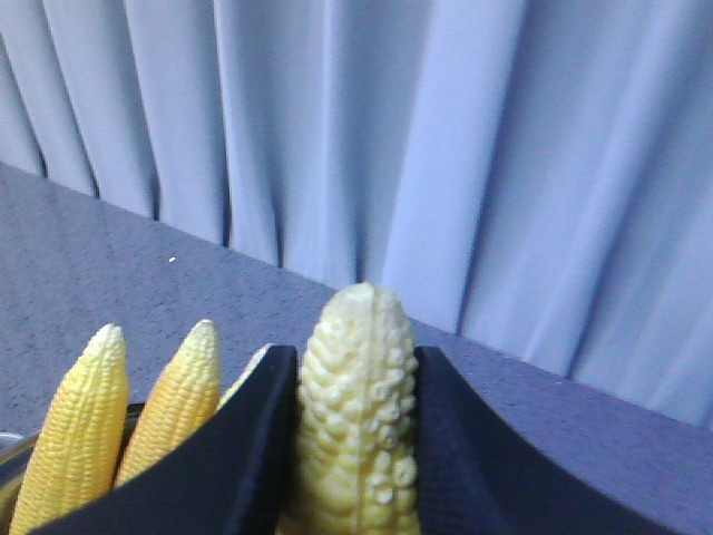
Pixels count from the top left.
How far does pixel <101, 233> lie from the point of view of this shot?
78.8 cm
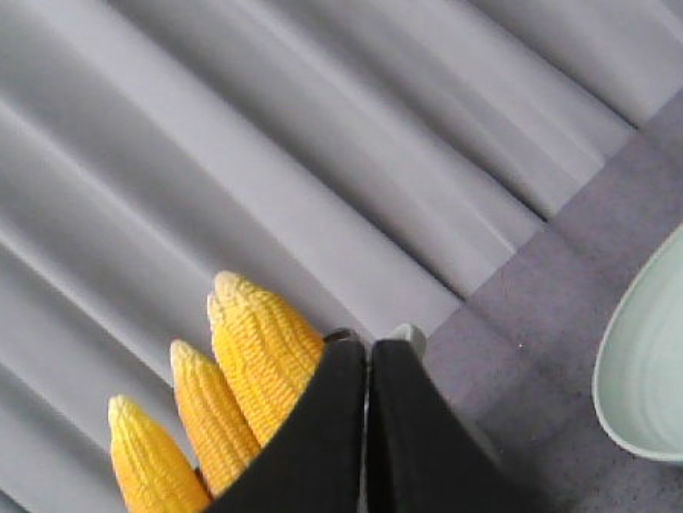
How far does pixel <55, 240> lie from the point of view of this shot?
87.2 cm
